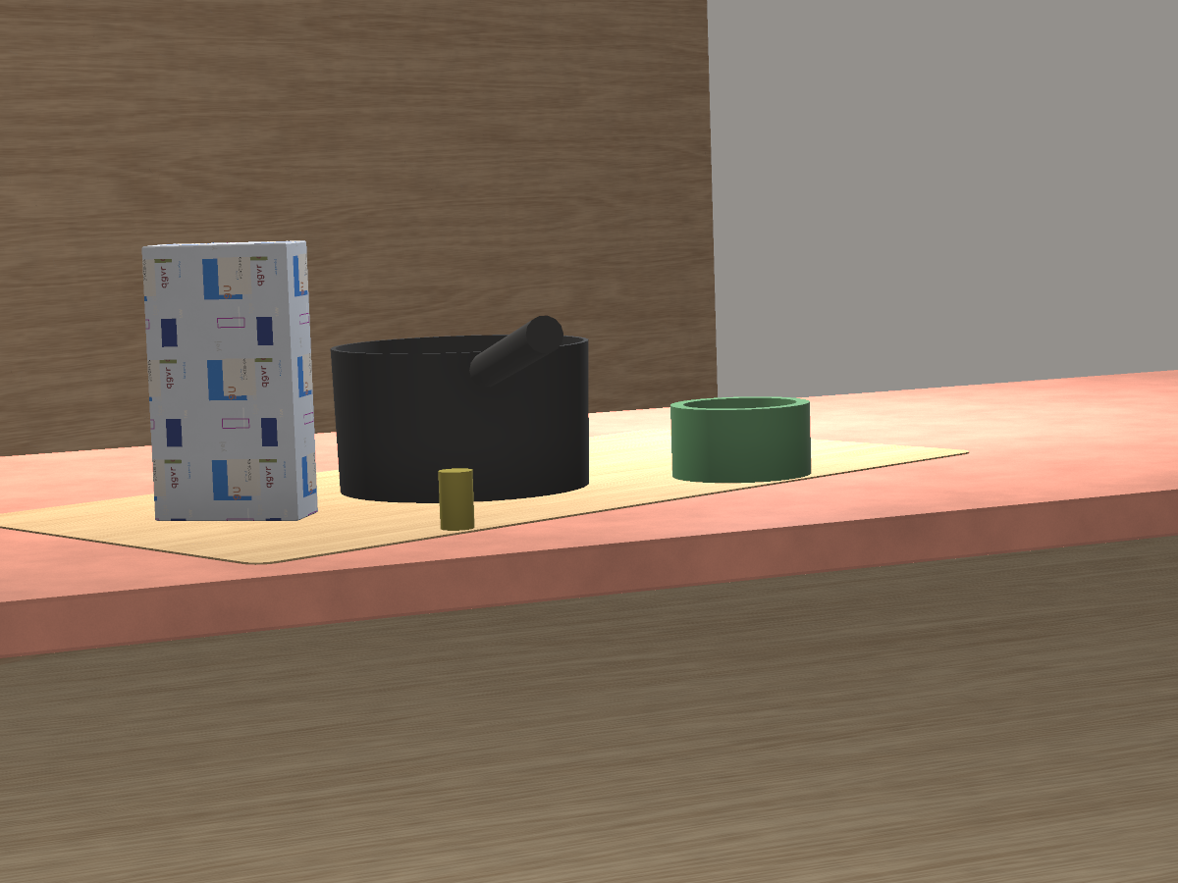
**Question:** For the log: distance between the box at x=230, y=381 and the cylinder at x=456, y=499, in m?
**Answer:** 0.17 m

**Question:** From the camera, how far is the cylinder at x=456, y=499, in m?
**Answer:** 1.53 m

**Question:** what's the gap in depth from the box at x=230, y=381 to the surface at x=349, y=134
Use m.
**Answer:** 4.38 m

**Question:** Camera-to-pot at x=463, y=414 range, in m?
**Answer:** 1.66 m

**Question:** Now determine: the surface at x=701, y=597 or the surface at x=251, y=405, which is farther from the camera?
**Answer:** The surface at x=701, y=597

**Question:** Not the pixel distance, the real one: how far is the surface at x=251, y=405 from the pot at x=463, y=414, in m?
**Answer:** 0.14 m

